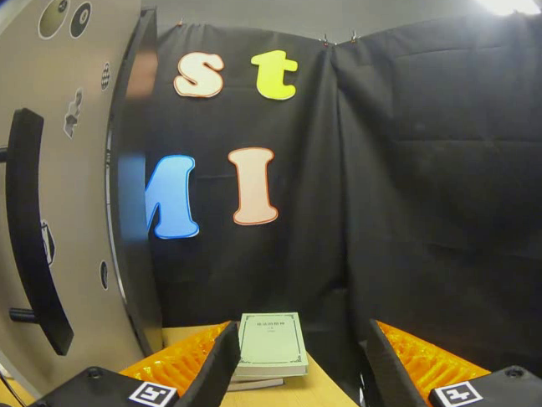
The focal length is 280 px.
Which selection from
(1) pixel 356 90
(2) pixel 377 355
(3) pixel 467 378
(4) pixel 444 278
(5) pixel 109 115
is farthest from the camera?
(1) pixel 356 90

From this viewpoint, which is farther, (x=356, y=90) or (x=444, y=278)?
(x=356, y=90)

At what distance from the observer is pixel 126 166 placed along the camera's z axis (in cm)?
39.2

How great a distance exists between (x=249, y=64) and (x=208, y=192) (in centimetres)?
54.5

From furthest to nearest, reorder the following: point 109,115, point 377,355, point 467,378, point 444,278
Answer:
1. point 444,278
2. point 109,115
3. point 377,355
4. point 467,378

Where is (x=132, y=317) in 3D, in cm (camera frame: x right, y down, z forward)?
(-23.2, 20.3, 35.7)

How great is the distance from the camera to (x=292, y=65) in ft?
3.012

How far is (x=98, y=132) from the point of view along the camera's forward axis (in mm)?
289

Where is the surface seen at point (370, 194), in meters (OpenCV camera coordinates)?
(0.311, -0.033, 0.796)

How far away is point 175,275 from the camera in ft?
2.539

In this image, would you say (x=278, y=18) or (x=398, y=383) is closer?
(x=398, y=383)

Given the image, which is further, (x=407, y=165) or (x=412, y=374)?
(x=407, y=165)

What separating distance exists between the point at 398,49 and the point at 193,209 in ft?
3.085

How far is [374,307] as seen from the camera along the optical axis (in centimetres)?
74.5

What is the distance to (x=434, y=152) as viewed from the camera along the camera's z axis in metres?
0.655

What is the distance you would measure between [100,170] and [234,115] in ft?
2.021

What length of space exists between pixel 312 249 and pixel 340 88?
2.295 ft

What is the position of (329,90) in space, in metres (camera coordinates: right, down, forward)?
(0.214, -0.495, 0.932)

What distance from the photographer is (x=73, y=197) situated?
0.752ft

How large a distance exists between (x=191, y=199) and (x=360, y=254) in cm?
56.8

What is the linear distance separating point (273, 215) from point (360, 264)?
0.344 meters

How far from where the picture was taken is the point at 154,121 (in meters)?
0.745

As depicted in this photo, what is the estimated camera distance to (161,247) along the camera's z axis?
0.760 metres
